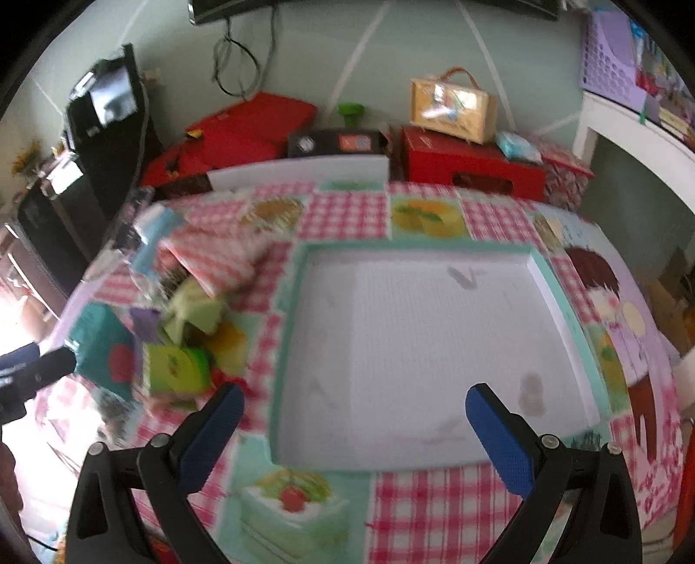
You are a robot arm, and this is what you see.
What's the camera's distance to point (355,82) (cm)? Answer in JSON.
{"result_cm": 55.0}

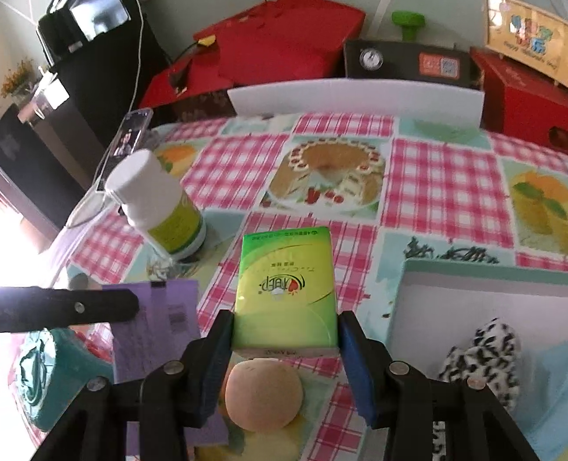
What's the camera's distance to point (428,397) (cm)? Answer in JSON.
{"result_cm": 5.7}

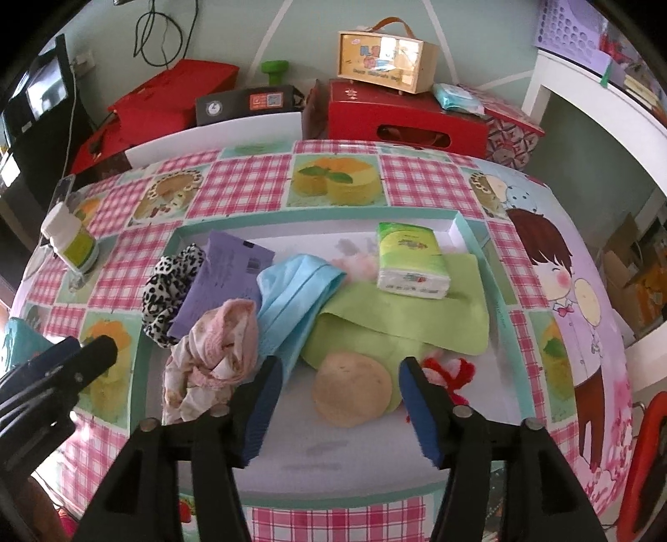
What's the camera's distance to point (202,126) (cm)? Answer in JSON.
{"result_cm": 34.9}

